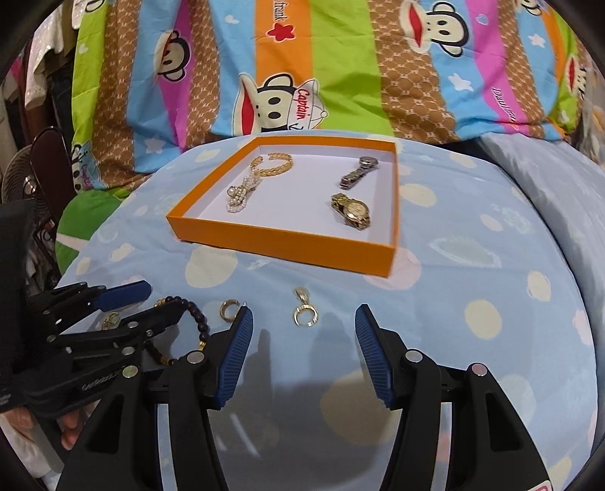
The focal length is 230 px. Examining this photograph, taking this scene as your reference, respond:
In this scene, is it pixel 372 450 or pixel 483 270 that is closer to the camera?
pixel 372 450

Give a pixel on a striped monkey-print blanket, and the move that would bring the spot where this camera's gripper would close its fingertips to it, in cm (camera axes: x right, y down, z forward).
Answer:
(340, 76), offset (7.7, -42.0, 26.4)

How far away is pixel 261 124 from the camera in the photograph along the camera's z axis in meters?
0.455

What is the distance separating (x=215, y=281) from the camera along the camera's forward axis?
182 mm

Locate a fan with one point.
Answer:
(15,177)

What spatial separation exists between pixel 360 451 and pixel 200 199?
0.270 metres

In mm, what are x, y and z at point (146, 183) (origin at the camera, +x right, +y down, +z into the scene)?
(-297, -134, 354)

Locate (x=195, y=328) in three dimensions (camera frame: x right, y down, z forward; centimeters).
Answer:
(-8.0, 5.5, 15.3)

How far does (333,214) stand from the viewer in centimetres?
22.3

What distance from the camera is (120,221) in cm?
27.9

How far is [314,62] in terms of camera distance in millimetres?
394

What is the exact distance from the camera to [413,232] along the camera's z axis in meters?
0.196

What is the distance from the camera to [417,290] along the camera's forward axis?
0.155 metres

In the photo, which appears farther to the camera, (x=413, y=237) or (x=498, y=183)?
(x=498, y=183)

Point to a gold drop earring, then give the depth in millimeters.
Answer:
(305,312), 155 millimeters

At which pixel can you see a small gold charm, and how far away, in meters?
(111, 321), 0.159 meters

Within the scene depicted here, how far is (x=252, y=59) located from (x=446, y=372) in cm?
61.3

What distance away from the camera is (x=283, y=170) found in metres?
0.291

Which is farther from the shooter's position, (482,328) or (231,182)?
(231,182)

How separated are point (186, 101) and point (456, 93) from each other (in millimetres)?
696

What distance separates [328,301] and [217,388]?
10.5 centimetres
